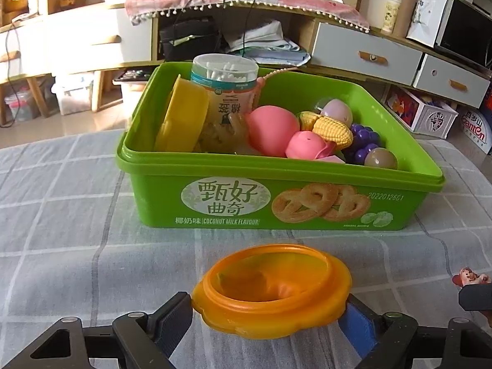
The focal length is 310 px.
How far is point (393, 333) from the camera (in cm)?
8.7
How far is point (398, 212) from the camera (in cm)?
24.8
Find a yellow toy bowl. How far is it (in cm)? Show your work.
Position in the image: (268, 292)
Edges: (193, 307), (350, 275)
Apparent span = √((350 - 193)² + (307 - 275)²) = 160 px
Actual span ≈ 7.1 cm
Distance = focal length × actual span / apparent span = 310 × 7.1 / 160 = 13.8 cm
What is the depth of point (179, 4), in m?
0.754
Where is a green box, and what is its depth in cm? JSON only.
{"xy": [179, 189], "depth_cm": 19.4}
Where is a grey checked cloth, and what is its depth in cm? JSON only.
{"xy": [41, 235], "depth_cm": 19.7}
